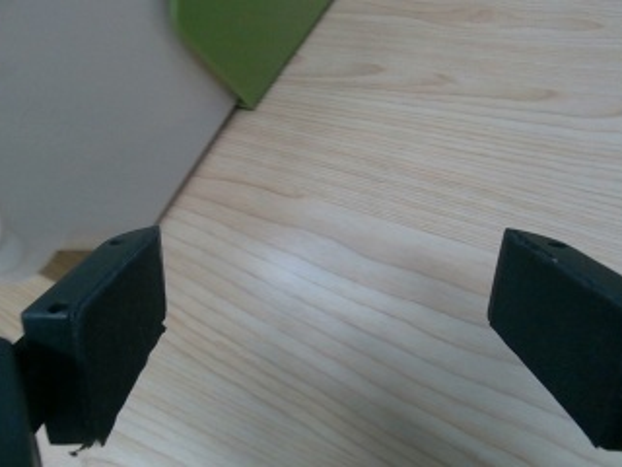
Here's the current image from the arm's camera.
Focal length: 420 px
Query: The box wall at (57, 107) further away than the spot at pixel (59, 314)?
Result: Yes.
Query: does the spot at pixel (74, 232) sit closer to the lens than the spot at pixel (16, 137) does
Result: No.
Query: Camera-to-spot at pixel (455, 283) range? Tell me briefly.
Result: Estimated at 15.7cm.
Query: the depth at the spot at pixel (403, 156)? Tell me briefly.
Result: Looks like 19.5cm.
Query: How far is the spot at pixel (162, 67) from me, looking through this camera? Tell me briefly.
Result: About 16.8cm.
Query: The spot at pixel (446, 343) — depth? Answer in a sentence.
Result: I'd estimate 14.6cm.
Query: What is the direct line distance between the box wall at (57, 107) and the spot at pixel (16, 137)? Tell me briefly.
Result: Best guess: 1.7cm.
